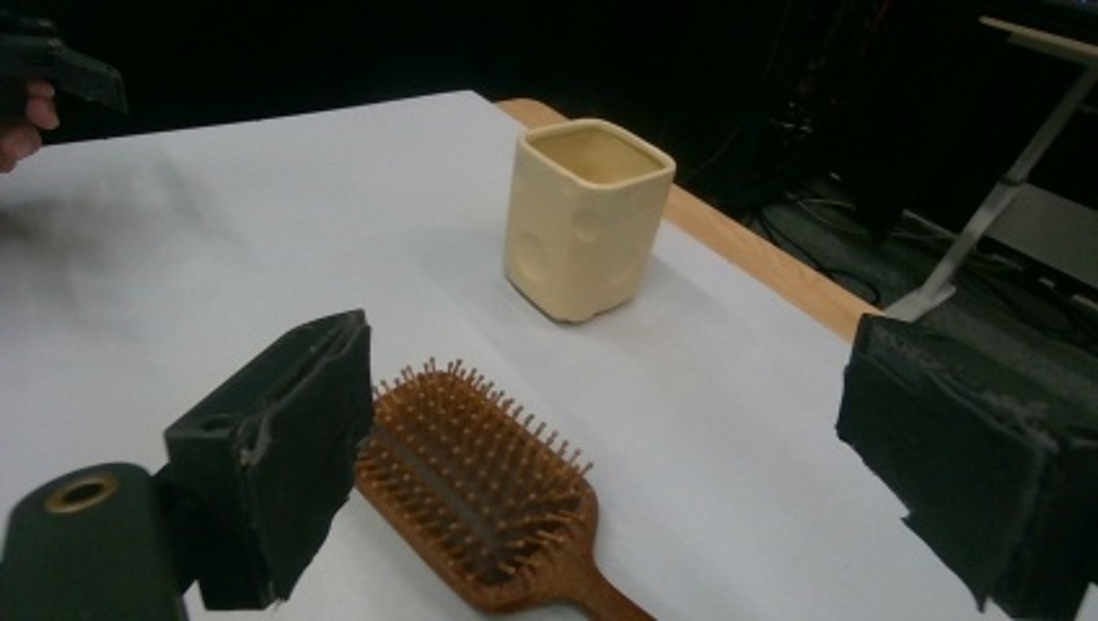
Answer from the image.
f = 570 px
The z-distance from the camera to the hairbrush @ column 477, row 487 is 9.9 inches.
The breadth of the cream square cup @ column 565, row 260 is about 3.8 inches.
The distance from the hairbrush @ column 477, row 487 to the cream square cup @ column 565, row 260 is 5.9 inches.
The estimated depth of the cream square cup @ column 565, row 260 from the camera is 13.6 inches.
